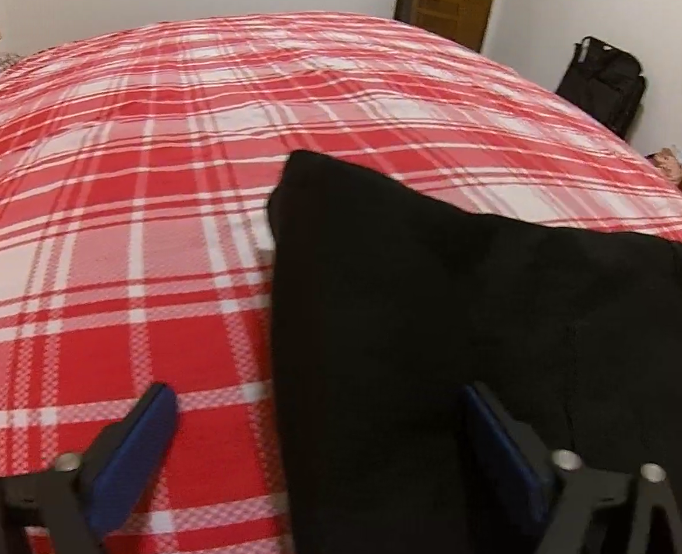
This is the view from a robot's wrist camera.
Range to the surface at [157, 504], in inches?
3.2in
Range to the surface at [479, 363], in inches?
4.8in
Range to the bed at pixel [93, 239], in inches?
6.0in
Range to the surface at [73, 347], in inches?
4.3in
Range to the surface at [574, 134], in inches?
17.5in
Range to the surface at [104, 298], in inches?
5.1in
